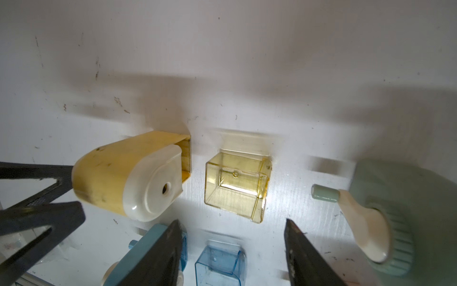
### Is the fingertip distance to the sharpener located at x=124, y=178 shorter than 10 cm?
yes

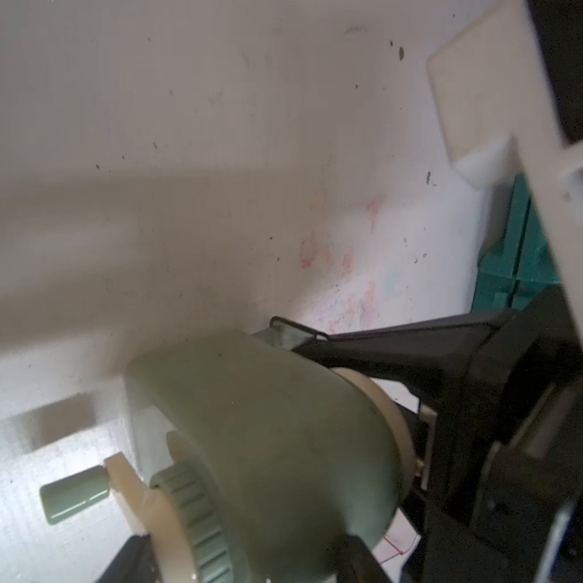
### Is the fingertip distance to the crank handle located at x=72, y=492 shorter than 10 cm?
yes

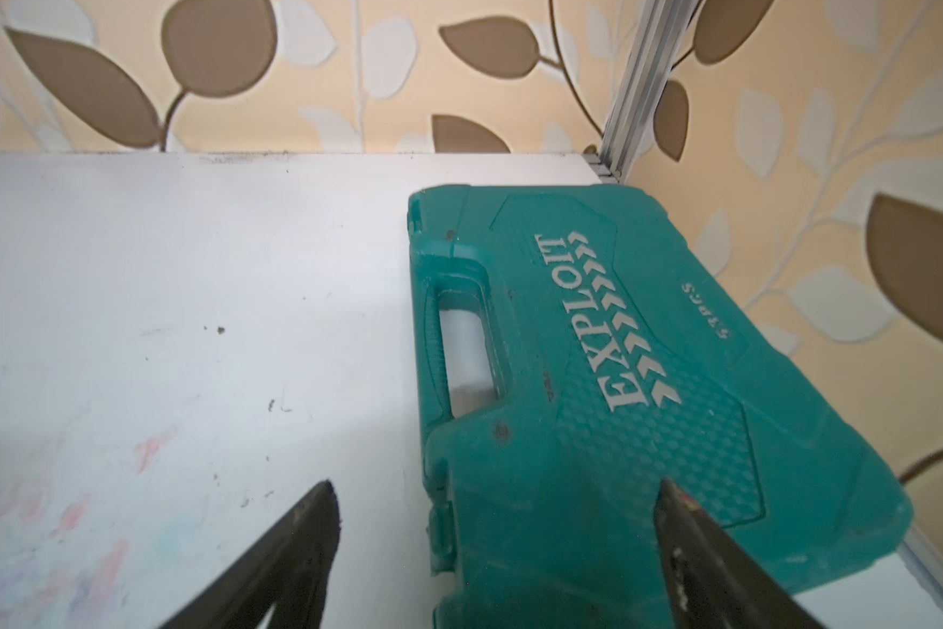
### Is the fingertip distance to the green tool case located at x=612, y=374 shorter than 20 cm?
yes

